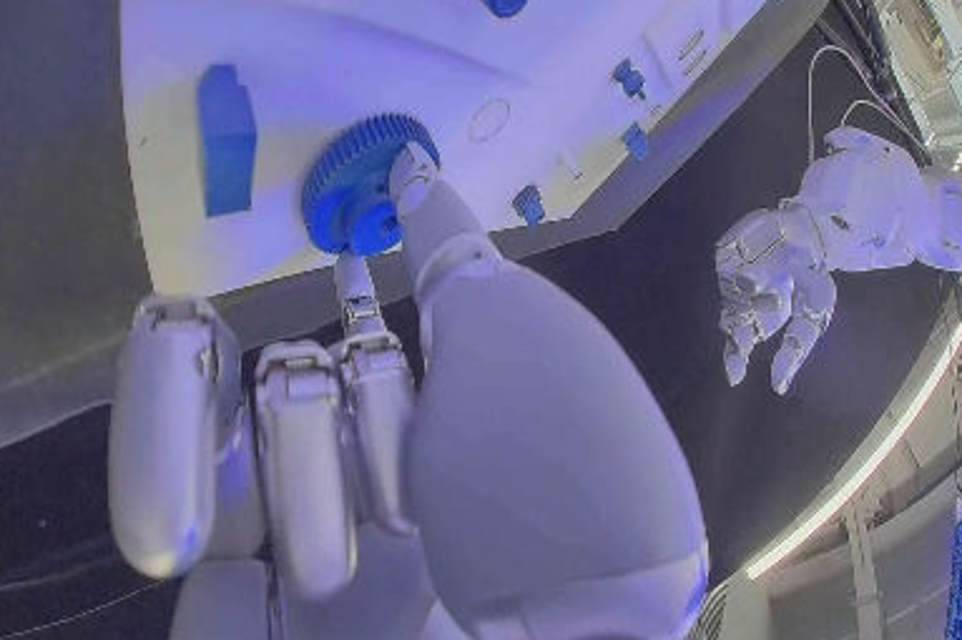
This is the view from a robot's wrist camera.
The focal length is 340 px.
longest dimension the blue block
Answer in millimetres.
32 millimeters

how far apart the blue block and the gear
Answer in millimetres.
62 millimeters

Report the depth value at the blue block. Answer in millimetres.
59 millimeters

